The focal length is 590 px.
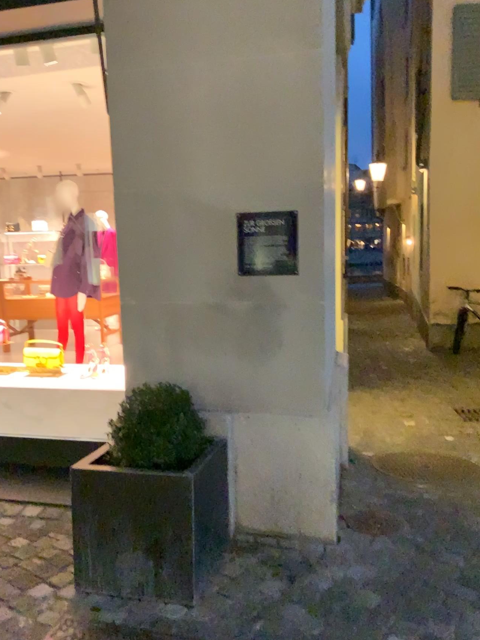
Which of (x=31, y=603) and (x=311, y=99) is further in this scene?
(x=311, y=99)

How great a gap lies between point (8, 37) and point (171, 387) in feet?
7.07

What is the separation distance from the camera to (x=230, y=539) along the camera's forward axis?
2.69 meters

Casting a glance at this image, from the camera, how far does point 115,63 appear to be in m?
2.72

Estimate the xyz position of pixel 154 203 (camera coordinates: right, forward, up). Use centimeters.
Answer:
(-40, 276, 54)

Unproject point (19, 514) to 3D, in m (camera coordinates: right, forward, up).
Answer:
(-1.11, 3.01, -0.98)

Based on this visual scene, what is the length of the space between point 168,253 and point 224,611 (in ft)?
5.02

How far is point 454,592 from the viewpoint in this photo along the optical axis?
2286 millimetres

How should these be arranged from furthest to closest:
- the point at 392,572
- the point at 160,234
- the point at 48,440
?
the point at 48,440 → the point at 160,234 → the point at 392,572

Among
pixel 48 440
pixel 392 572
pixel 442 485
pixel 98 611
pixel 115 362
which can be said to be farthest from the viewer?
pixel 115 362

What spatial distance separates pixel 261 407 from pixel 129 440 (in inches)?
25.7

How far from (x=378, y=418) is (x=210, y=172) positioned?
2.98 meters

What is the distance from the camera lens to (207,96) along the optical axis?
262 centimetres

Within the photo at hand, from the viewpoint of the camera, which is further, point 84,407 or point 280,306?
point 84,407

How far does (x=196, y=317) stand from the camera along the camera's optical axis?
2777mm

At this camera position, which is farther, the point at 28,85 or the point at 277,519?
the point at 28,85

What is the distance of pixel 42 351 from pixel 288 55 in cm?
268

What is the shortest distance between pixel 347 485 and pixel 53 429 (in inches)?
74.0

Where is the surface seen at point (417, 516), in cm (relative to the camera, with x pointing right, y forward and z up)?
(89, 296, -99)

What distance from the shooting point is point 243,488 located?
280 cm

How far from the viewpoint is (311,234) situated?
2.58 meters

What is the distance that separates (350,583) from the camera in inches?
92.4

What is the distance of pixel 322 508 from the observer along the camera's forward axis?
272 centimetres
